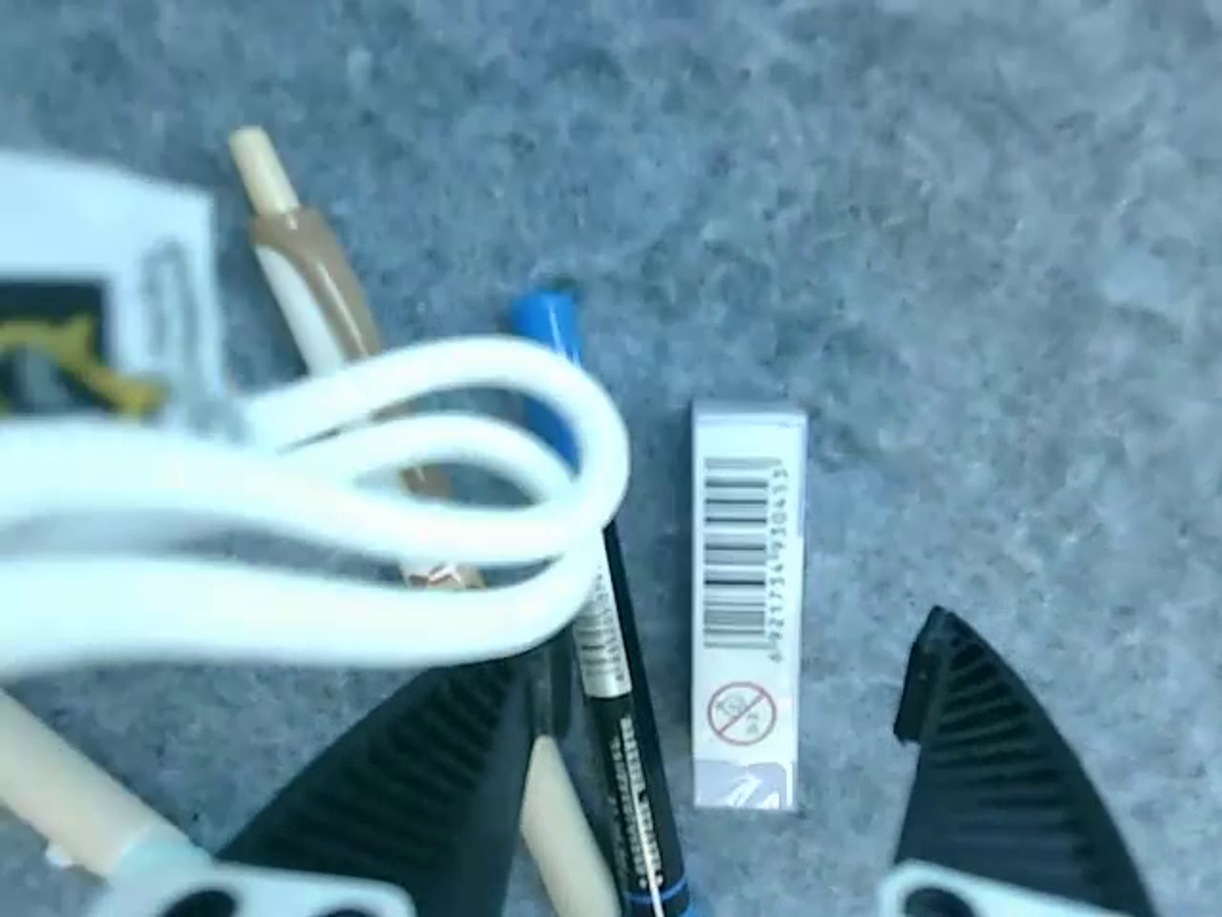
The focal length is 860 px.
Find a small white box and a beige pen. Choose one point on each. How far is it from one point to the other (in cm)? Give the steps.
Small white box: at (749, 574), depth ~ 12.4 cm
Beige pen: at (316, 285), depth ~ 12.4 cm
Gap in the image plane ~ 7.5 cm
Depth gap = 12.4 - 12.4 = 0.0 cm
Straight-line distance = sqrt(gap in the image plane**2 + depth gap**2) = sqrt(7.5**2 + 0.0**2) = 7.5 cm
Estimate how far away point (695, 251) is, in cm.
12.9
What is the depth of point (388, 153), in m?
0.13
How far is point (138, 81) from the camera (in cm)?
12.5
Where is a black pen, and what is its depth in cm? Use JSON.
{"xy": [627, 765], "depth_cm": 13.7}
